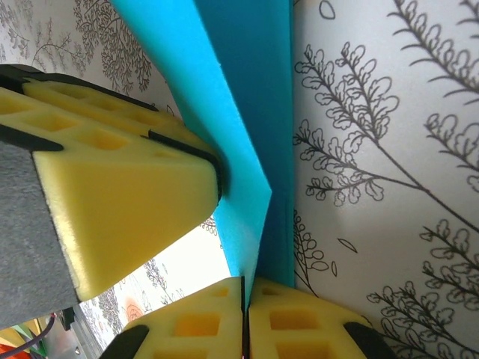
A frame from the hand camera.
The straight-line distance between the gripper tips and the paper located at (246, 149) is 4.8cm.
